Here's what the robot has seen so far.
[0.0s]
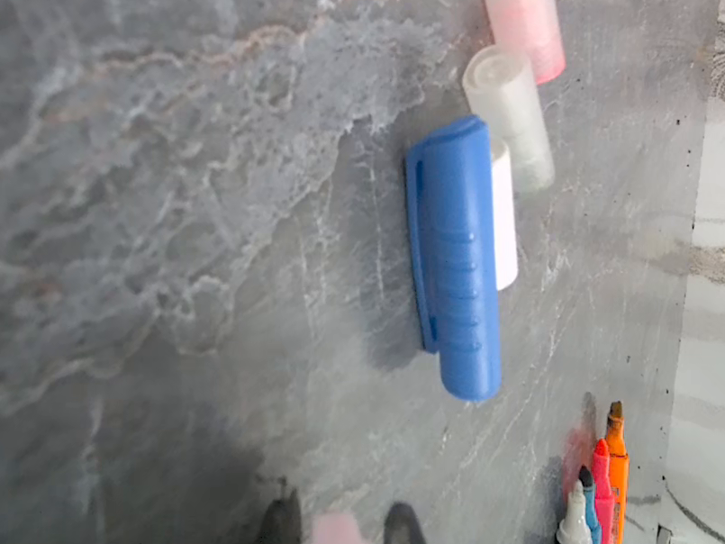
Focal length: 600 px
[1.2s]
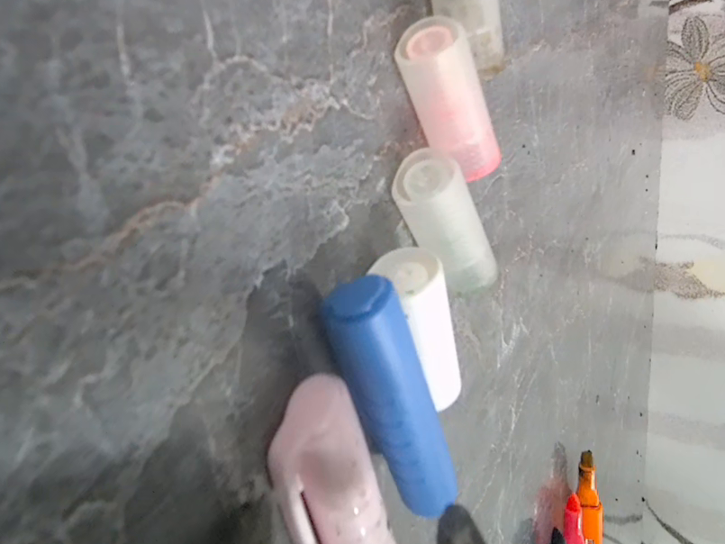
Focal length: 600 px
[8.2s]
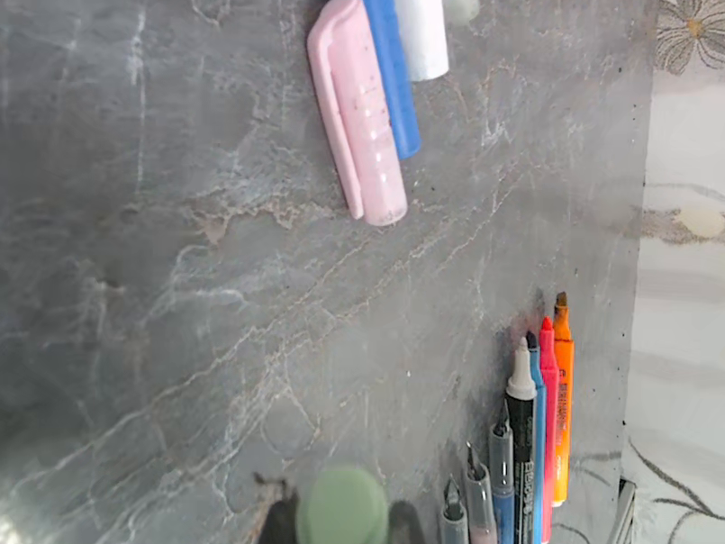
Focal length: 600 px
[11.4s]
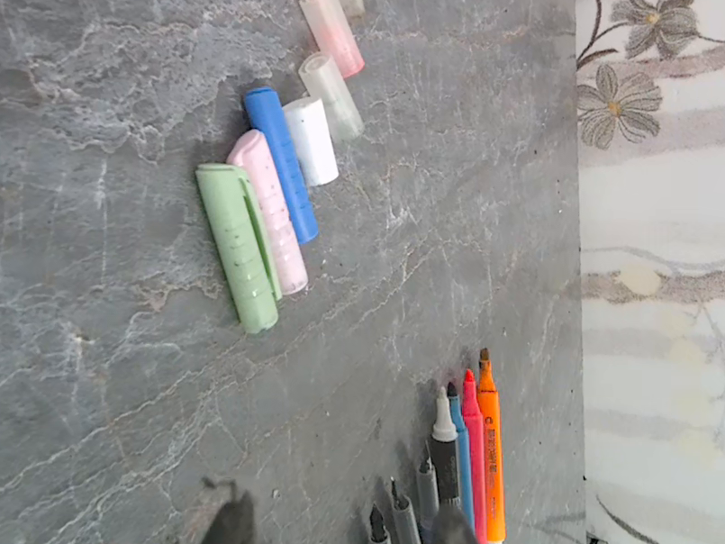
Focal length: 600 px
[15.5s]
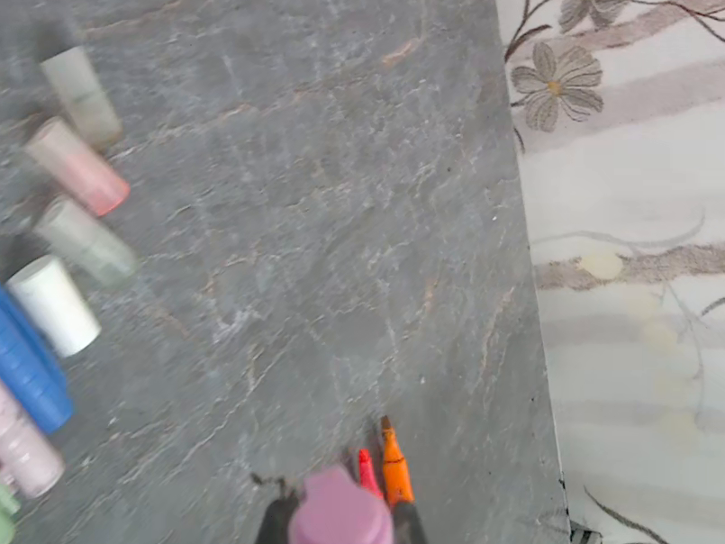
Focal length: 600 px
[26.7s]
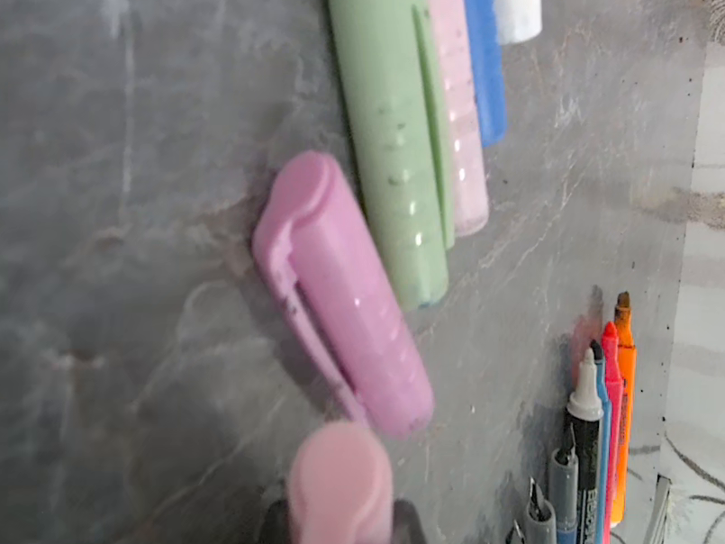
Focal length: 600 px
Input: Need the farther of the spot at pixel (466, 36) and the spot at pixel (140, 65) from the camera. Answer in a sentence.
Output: The spot at pixel (466, 36) is deeper.
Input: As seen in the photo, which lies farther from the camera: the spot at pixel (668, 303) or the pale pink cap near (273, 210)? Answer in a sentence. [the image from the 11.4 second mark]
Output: That's the spot at pixel (668, 303).
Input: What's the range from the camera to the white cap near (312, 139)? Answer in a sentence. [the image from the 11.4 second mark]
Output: I'd estimate 23 centimeters.
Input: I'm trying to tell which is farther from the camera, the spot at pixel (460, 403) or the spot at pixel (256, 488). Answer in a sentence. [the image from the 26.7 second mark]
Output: The spot at pixel (460, 403) is the more distant one.
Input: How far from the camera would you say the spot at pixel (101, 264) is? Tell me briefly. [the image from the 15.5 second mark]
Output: Somewhere near 22 centimeters.
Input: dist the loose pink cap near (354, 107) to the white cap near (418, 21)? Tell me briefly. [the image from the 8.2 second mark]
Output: roughly 4 centimeters
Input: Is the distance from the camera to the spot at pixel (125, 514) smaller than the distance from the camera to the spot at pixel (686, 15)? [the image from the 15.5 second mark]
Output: yes
